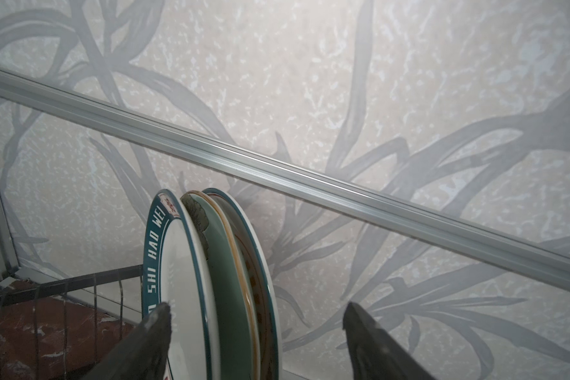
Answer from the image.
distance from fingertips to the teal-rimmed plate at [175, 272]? roughly 17.6 cm
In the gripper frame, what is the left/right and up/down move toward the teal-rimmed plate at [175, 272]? 9.0 cm left; 9.9 cm down
